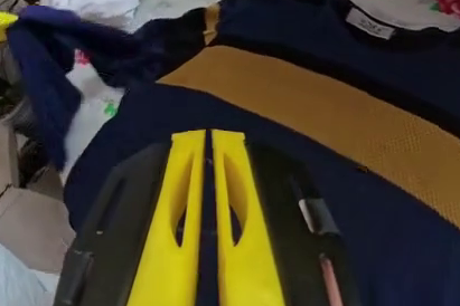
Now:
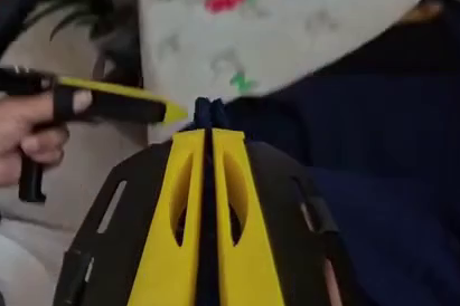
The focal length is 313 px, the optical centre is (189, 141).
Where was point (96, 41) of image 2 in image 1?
[4, 119]
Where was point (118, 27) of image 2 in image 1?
[19, 100]
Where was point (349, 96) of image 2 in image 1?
[180, 91]
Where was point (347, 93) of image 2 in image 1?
[179, 89]
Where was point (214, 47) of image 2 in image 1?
[87, 91]
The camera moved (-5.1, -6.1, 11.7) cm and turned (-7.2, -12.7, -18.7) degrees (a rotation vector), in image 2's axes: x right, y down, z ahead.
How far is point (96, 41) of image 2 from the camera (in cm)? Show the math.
Match in image 1: (4, 119)
Lens distortion: too large to triangulate
Estimated depth ≈ 134.1 cm
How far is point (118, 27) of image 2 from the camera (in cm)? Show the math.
Match in image 1: (19, 100)
Lens distortion: too large to triangulate
Estimated depth ≈ 130.8 cm
